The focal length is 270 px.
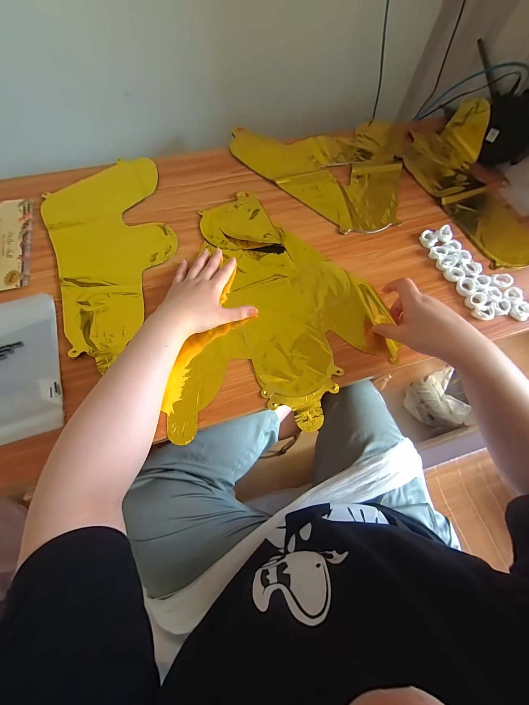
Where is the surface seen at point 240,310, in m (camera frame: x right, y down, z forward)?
(-0.037, -0.064, 0.403)

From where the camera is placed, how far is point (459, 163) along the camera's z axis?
0.603 meters

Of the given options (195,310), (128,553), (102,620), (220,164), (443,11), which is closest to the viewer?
(102,620)

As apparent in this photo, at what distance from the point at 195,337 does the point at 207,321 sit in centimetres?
4.5

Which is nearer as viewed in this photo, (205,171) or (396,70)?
(205,171)

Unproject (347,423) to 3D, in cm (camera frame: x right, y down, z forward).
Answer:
(17.9, 15.4, 57.4)

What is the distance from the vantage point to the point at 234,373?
0.383 metres

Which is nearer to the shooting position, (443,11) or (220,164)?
(220,164)

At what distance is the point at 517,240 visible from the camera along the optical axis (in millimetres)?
517

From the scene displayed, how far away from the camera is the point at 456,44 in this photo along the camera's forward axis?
593 millimetres

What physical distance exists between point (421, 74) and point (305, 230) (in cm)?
63.4

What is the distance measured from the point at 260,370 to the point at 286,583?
0.249m

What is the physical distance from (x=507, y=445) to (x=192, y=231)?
55.1 cm

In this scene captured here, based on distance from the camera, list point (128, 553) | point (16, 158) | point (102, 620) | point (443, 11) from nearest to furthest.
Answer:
point (102, 620)
point (128, 553)
point (443, 11)
point (16, 158)

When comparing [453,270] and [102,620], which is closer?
[102,620]

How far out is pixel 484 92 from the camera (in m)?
0.550

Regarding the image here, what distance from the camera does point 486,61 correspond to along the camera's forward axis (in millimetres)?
546

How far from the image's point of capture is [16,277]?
41.6cm

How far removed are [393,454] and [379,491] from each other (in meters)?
0.076

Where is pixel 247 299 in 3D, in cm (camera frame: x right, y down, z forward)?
(-2.8, -8.6, 43.3)

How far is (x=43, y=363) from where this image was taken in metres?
0.370

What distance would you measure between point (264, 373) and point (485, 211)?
616mm

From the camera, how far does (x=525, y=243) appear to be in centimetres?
50.3
